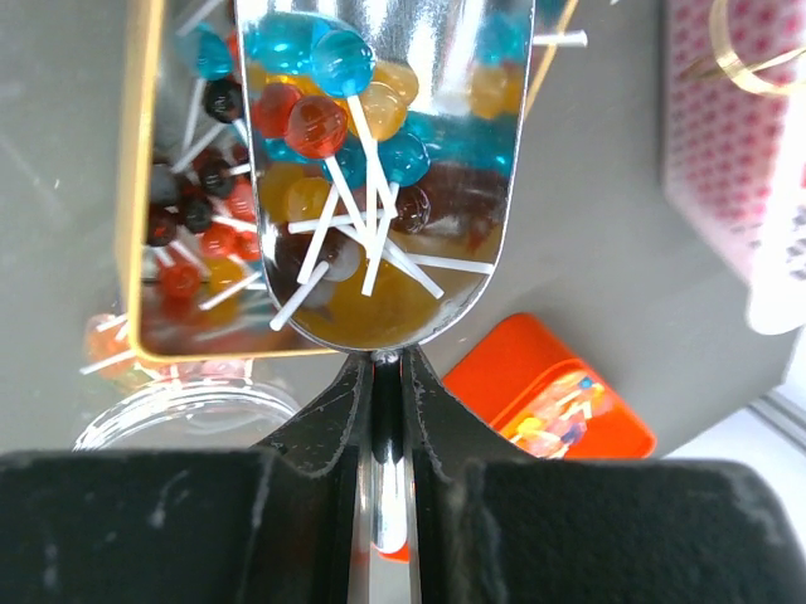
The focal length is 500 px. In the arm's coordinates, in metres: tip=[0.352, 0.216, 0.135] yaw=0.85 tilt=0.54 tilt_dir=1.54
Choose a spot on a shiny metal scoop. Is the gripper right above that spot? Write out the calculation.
Shiny metal scoop: pixel (443, 38)
Spot straight below the gripper: (291, 233)
Offset right in the picture: about 0.016 m
Offset up in the picture: about 0.089 m
Picture right, in the arm's axes = (cos(yaw), sin(yaw)) = (cos(0.85), sin(0.85)) = (0.660, 0.751)
Picture up, in the arm's axes = (-sin(yaw), cos(yaw)) = (-0.751, 0.660)
Move = offset right * picture right + offset up * picture up = 0.016 * (0.660, 0.751) + 0.089 * (-0.751, 0.660) = (-0.056, 0.071) m
Goal = tip + move = (0.352, 0.216) + (-0.056, 0.071) = (0.296, 0.287) m
Length of the move = sqrt((-0.056)^2 + 0.071^2) = 0.090 m
Lined up (within 0.02 m)? 0.090 >= 0.02, so no
